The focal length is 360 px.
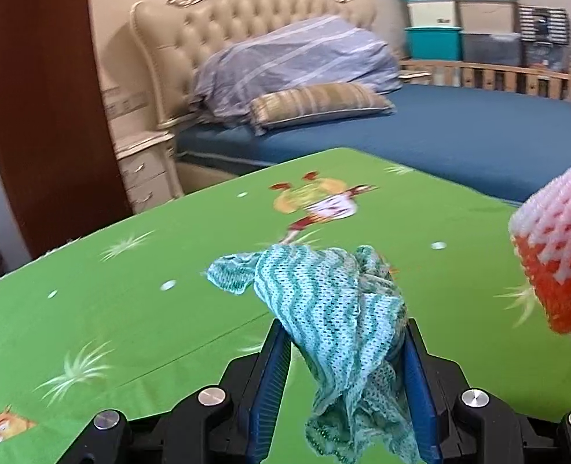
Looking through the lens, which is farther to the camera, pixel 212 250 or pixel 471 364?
pixel 212 250

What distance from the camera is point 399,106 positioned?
1515 millimetres

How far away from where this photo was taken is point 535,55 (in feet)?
7.324

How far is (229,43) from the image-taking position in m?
1.924

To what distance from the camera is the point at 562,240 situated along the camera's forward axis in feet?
0.362

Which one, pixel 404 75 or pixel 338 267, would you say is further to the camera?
pixel 404 75

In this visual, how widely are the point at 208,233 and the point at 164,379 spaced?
0.662 ft

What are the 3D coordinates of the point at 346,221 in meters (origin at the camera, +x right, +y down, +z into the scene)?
(0.063, -0.011, 0.364)

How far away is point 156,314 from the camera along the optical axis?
0.927 feet

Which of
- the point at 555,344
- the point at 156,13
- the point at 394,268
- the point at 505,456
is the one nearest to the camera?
the point at 505,456

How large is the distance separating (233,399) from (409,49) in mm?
3790

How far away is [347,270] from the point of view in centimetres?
10.9

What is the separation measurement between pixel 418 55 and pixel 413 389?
3714 millimetres

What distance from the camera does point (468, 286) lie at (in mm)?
243

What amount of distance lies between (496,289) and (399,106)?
1.469m

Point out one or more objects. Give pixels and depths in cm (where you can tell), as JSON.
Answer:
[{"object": "crumpled teal-and-white mesh cloth", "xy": [343, 313]}, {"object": "green table", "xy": [112, 300], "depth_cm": 31.2}]

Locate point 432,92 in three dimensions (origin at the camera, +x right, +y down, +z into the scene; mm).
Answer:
(822, -820, 1828)

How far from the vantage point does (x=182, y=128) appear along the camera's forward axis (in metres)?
1.883
